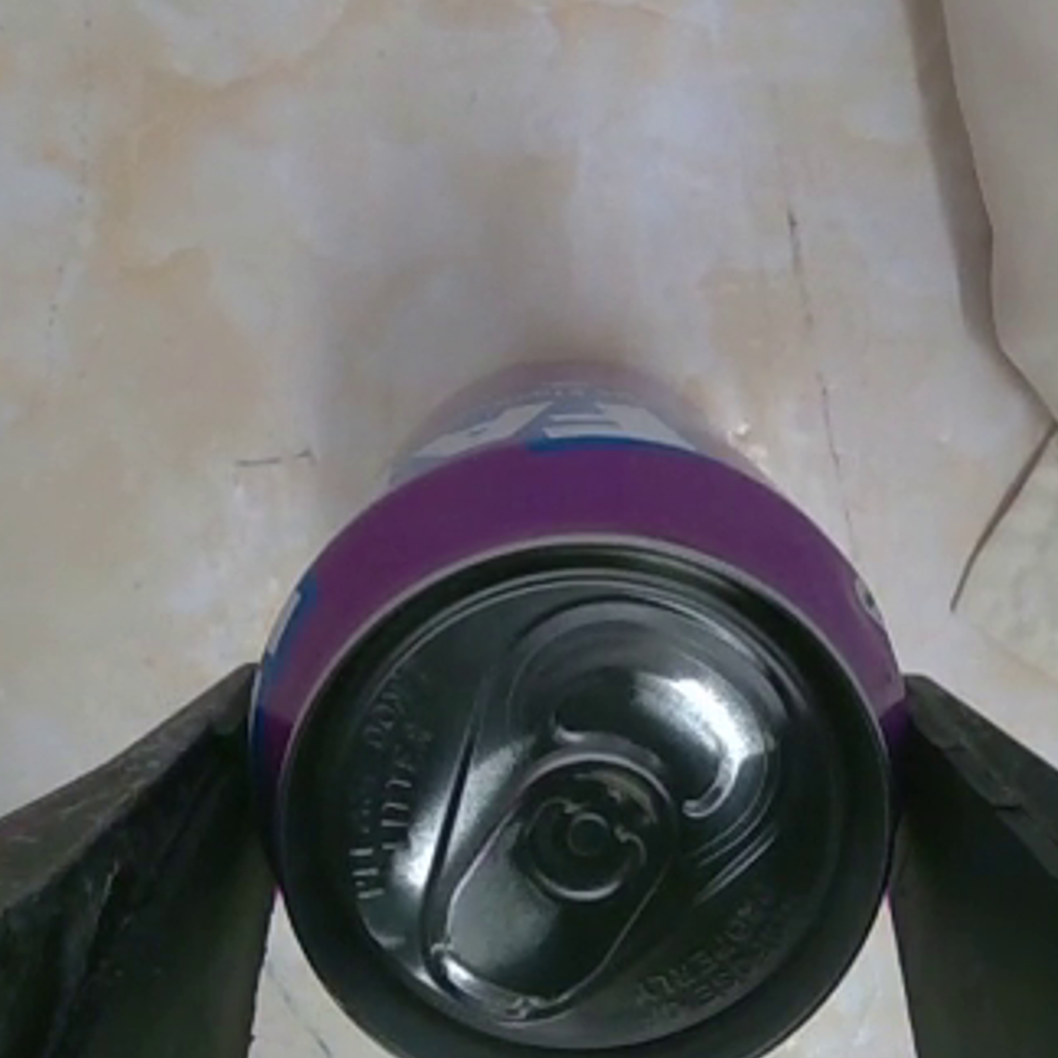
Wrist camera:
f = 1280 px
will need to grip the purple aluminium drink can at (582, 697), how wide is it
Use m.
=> Roughly 0.063 m.
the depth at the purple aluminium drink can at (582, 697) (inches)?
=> It's roughly 4.4 in from the lens.
